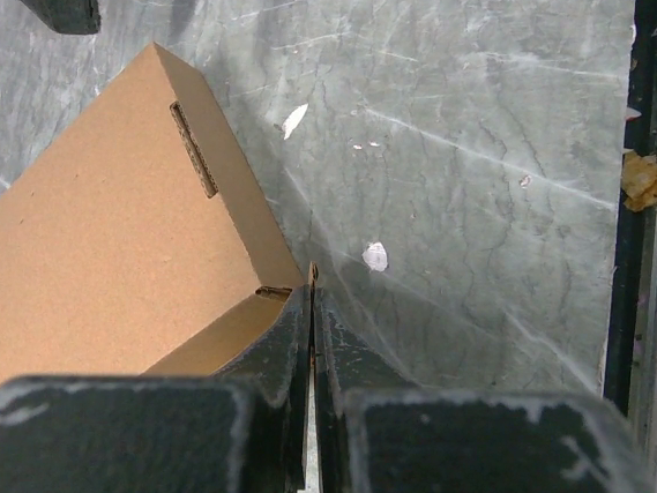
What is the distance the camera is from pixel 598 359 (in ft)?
0.415

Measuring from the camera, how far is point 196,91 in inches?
7.89

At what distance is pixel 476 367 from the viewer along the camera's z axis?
14.0 cm

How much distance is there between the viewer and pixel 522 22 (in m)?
0.155

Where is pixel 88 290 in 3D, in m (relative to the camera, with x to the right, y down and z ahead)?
(-0.096, 0.018, 0.178)

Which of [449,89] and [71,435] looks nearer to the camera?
[71,435]

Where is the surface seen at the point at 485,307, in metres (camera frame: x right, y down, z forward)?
(0.049, 0.019, 0.142)

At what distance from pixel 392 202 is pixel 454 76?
51 millimetres

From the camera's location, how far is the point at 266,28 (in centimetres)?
20.9

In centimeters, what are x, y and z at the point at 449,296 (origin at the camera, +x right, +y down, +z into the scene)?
(3.9, 1.6, 14.8)

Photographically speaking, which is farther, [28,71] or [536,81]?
[28,71]

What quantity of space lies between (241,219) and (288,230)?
26mm

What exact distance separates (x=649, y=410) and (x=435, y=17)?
0.146 metres

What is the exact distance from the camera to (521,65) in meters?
0.153

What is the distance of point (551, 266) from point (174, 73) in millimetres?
166

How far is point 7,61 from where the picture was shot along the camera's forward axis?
31.9 centimetres

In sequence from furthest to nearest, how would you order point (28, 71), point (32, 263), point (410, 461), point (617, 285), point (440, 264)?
point (28, 71)
point (32, 263)
point (440, 264)
point (617, 285)
point (410, 461)

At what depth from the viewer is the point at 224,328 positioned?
152 millimetres

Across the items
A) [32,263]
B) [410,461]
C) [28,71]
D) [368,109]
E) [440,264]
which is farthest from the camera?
[28,71]

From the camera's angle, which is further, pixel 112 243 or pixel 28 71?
pixel 28 71

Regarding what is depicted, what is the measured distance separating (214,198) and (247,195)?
0.019 metres

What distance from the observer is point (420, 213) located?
15.8cm

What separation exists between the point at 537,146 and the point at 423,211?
4.2cm
